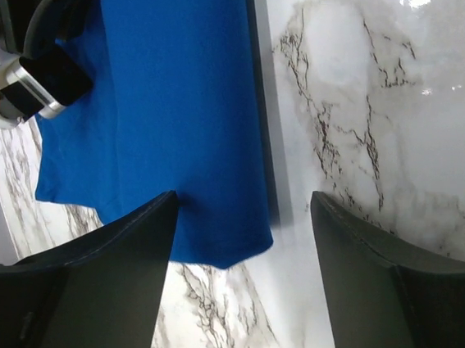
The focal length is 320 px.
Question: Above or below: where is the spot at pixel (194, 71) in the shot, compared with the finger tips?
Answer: Above.

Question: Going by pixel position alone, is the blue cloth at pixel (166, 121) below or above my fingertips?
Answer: Above.

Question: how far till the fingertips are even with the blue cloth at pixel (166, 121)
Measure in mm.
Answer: 28 mm.

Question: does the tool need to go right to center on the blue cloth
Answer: Nope.

